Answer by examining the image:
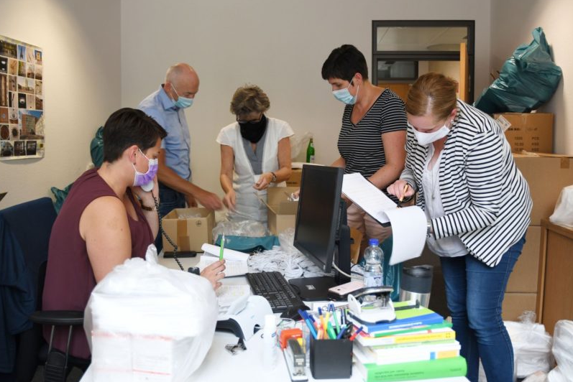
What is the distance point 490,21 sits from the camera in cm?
484

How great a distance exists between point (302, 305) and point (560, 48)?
2944 mm

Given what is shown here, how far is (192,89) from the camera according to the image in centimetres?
299

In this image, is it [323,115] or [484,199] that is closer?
[484,199]

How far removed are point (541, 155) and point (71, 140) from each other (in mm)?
3382

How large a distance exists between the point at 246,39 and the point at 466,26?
211 centimetres

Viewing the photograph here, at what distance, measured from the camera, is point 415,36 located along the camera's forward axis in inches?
197

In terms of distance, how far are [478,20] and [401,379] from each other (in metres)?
4.50

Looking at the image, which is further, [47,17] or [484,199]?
[47,17]

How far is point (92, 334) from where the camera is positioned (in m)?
1.05

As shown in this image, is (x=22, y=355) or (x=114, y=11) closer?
(x=22, y=355)

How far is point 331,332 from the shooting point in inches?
47.7

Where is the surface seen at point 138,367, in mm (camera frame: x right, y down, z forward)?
(-312, 370, 1064)

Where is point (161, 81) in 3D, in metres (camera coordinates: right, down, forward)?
(-1.25, -1.09, 4.95)

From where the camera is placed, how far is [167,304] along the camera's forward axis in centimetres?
105

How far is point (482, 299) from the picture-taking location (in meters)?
2.03

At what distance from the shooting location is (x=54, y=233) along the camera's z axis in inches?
61.1

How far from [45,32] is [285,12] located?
225 cm

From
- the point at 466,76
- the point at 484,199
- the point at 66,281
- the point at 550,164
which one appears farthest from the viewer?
the point at 466,76

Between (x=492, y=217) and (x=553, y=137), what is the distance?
216 cm

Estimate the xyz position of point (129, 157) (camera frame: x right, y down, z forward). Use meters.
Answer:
(-0.53, -0.11, 1.69)

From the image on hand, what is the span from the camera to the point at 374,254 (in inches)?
68.3

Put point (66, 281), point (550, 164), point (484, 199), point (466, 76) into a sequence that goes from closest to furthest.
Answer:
point (66, 281)
point (484, 199)
point (550, 164)
point (466, 76)
